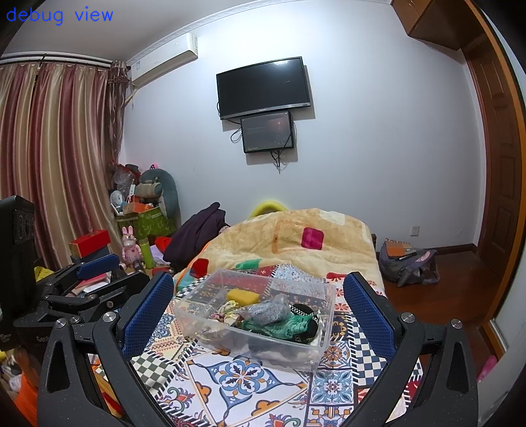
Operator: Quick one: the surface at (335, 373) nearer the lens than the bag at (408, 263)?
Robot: Yep
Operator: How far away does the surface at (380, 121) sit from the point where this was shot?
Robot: About 122.6cm.
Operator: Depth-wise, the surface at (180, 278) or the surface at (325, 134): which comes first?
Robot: Should be the surface at (180, 278).
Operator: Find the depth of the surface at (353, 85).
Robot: Close to 120.2cm.
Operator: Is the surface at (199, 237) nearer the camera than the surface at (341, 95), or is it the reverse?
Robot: It's the surface at (199, 237).
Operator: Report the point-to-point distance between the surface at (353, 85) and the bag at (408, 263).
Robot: roughly 136.7cm
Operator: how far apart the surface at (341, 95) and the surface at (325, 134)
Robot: The distance is about 35.5cm.
